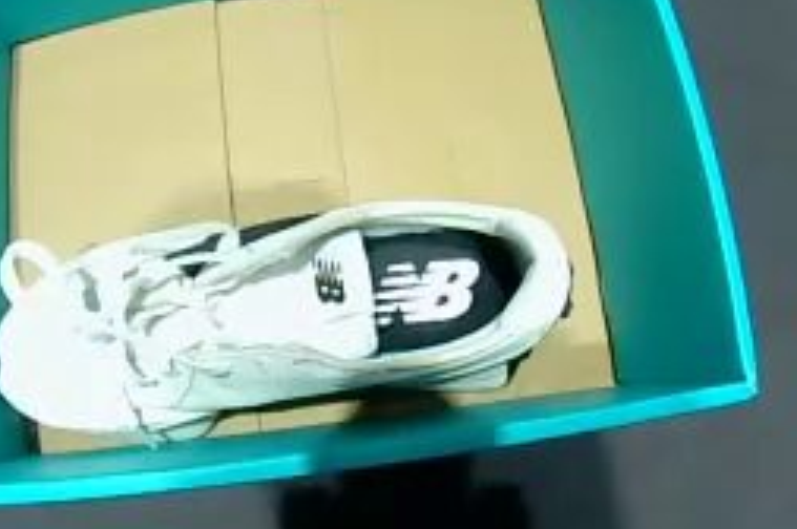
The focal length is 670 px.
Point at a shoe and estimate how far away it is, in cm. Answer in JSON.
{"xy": [165, 332], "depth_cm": 27.7}
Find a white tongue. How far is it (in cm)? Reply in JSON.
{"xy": [313, 307], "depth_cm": 27.1}
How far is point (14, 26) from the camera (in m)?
0.338
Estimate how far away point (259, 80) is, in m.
0.375
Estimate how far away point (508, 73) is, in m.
0.392
